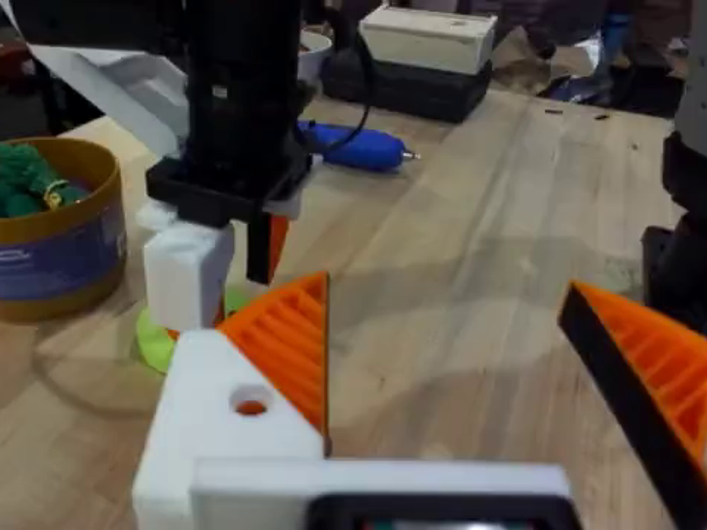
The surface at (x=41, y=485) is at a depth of 0.29 meters.
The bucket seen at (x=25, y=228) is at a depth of 0.34 meters.
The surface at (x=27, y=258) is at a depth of 0.36 meters.
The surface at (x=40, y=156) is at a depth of 0.42 meters.
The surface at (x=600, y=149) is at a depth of 0.76 meters.
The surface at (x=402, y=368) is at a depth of 0.39 meters.
